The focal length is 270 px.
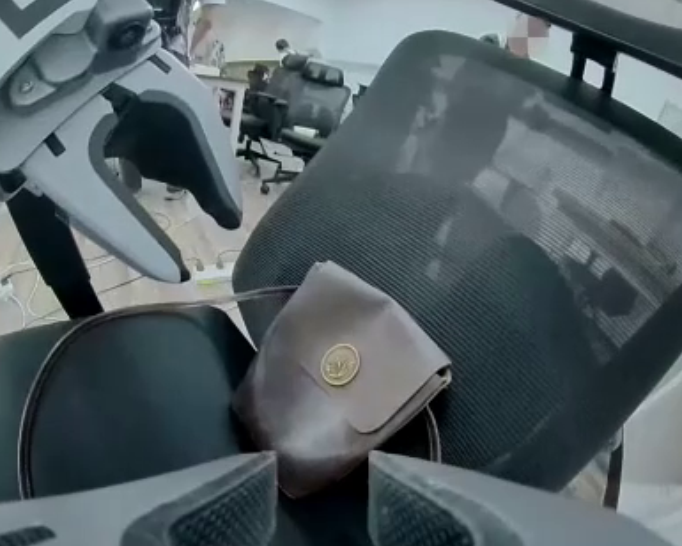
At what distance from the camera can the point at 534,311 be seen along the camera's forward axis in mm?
206

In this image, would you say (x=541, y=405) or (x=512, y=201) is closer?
(x=541, y=405)

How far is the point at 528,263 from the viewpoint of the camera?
22.1 cm

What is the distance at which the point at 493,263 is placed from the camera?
0.764ft

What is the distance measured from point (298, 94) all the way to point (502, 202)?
2316mm

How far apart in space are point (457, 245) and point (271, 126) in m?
2.233

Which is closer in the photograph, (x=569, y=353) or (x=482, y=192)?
(x=569, y=353)

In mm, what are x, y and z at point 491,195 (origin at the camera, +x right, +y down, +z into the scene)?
(149, -81, 253)

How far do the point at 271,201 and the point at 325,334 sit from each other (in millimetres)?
1779

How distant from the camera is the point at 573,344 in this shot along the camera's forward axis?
183 mm

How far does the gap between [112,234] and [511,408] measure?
293 mm

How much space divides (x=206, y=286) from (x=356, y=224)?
90.0 centimetres

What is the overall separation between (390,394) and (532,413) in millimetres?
125

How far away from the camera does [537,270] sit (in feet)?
0.708

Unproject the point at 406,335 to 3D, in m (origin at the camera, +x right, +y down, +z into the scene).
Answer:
(0.054, 0.050, 0.211)

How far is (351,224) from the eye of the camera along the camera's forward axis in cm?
30.4

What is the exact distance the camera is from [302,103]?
2.031 m

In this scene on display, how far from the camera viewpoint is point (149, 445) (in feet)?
0.629

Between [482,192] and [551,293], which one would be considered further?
[482,192]

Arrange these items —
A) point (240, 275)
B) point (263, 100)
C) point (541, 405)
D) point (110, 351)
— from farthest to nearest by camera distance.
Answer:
point (263, 100)
point (240, 275)
point (110, 351)
point (541, 405)

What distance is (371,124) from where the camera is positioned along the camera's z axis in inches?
13.35

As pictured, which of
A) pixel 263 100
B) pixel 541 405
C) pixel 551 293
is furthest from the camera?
pixel 263 100

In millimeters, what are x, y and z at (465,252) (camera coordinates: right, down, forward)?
(117, -22, 246)
